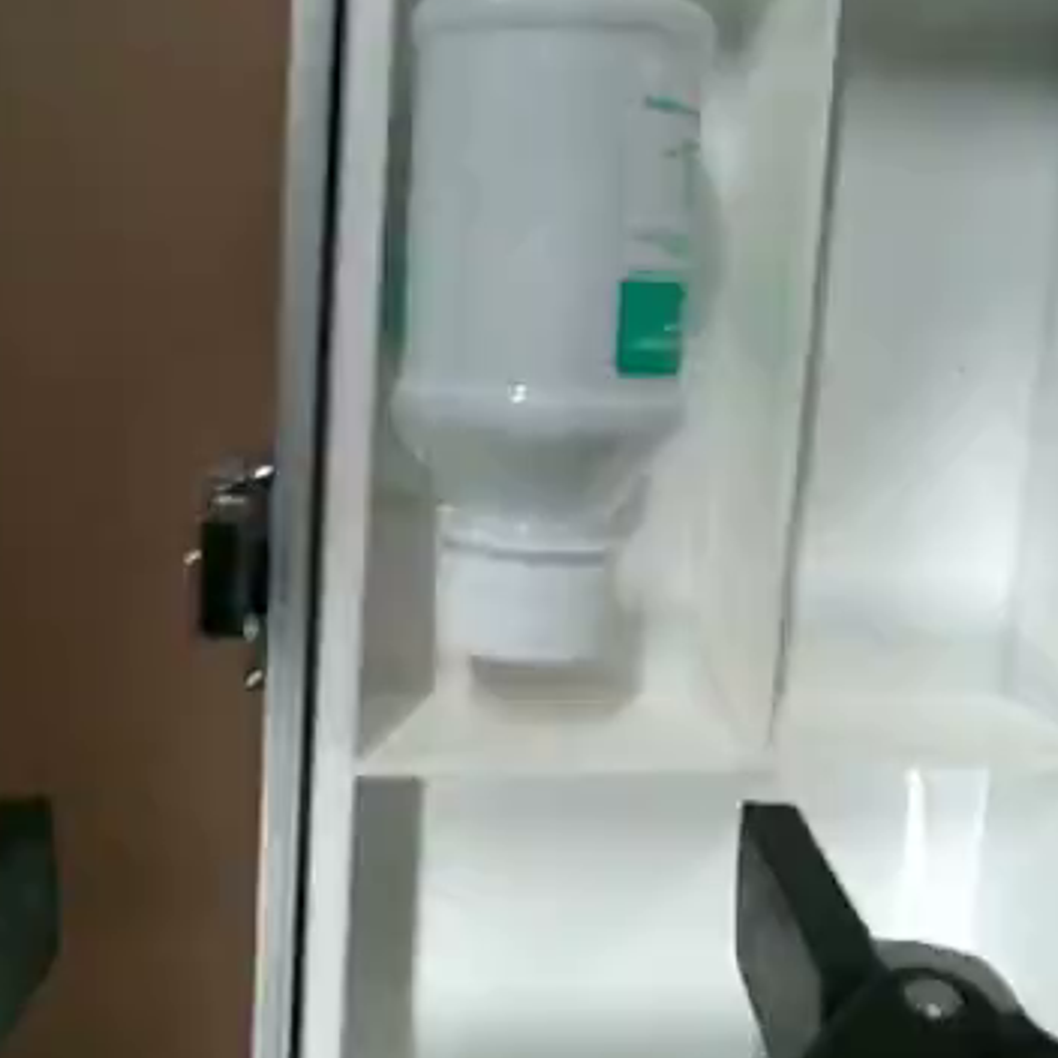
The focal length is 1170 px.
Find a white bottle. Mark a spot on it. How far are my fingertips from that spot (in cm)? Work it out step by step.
Where the fingertips would meet: pixel (403, 822), depth ≈ 15.6 cm
White bottle: pixel (557, 82), depth ≈ 16.1 cm
Forward = object depth - fingertip depth = 16.1 - 15.6 = 0.5 cm
Right of the fingertips ≈ 2.1 cm
Down from the fingertips ≈ -10.0 cm
Total distance = √(forward² + right² + down²) = √(0.5² + 2.1² + (-10.0)²) = 10.2 cm
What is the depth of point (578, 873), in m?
0.22
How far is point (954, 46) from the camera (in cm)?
21.0
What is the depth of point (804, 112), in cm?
17.8
